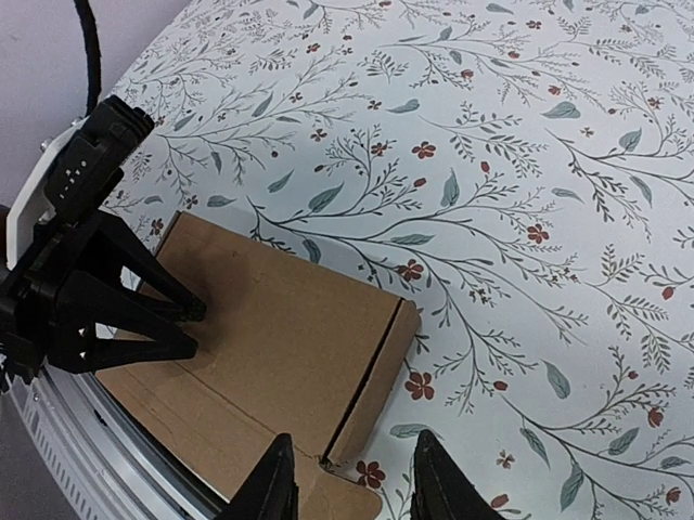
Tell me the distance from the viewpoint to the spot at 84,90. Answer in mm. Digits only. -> 487
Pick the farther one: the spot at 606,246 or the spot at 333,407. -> spot at 606,246
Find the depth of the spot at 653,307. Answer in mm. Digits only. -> 179
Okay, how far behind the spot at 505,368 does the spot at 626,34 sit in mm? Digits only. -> 57
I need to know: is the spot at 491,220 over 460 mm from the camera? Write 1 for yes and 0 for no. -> 0
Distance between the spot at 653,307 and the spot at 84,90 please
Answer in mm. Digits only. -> 796
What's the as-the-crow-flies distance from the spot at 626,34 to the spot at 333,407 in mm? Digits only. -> 429
